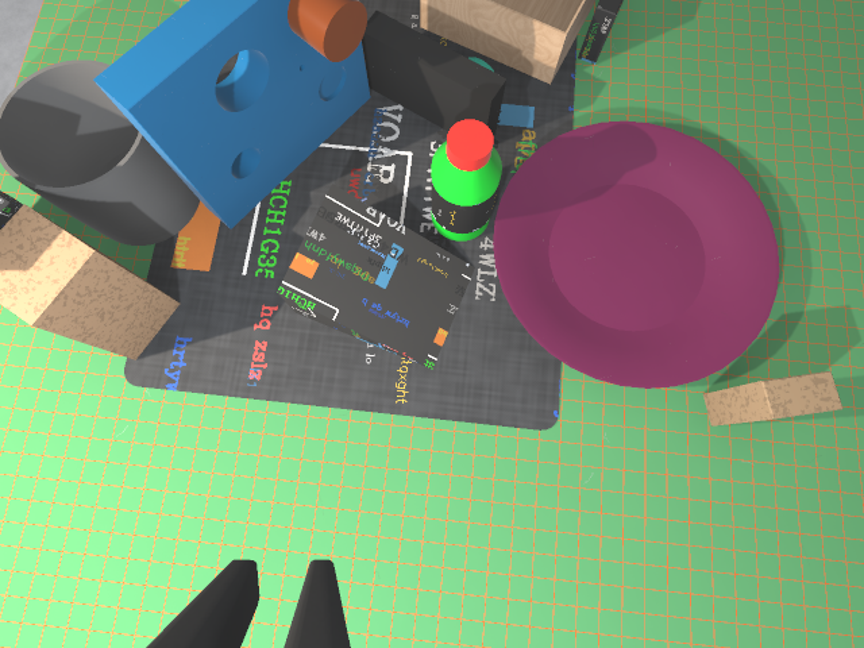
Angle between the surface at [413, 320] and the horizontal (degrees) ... 25
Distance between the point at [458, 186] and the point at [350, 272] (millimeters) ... 100
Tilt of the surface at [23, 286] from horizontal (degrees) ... 0
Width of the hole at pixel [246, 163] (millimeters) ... 27
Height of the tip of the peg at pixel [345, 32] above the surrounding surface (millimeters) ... 31
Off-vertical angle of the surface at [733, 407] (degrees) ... 0
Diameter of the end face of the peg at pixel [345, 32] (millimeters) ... 39
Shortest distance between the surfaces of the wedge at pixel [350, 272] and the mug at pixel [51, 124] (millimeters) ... 112
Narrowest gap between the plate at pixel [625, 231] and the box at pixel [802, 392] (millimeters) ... 12
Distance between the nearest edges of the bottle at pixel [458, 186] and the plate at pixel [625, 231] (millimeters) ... 4
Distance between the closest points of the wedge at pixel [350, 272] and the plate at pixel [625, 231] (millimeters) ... 26
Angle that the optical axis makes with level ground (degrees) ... 76
